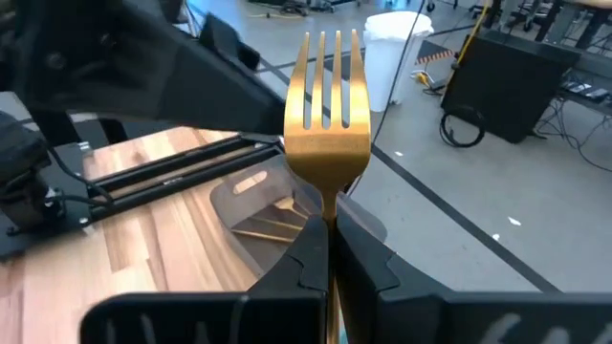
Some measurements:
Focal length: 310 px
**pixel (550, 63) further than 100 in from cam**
No

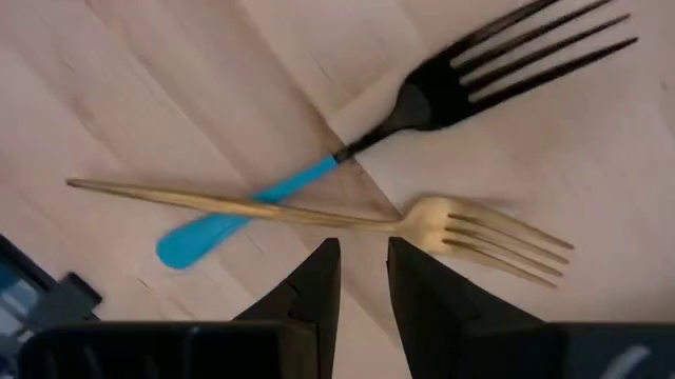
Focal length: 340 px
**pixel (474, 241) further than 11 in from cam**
No

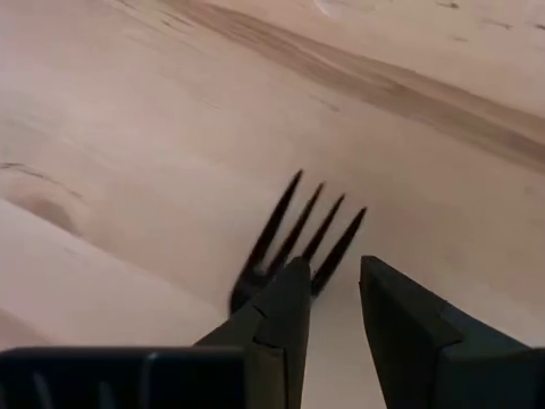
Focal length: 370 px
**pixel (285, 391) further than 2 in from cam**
Yes

